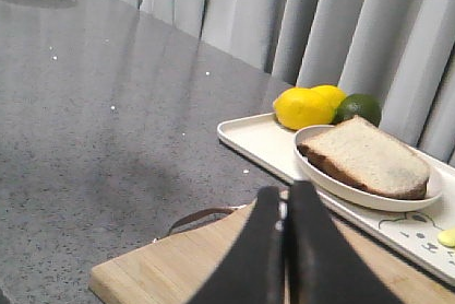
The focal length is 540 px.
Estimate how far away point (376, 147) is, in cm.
65.6
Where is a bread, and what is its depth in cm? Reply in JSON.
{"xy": [354, 152], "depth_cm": 64.2}
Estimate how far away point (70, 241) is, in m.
0.44
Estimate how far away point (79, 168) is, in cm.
55.0
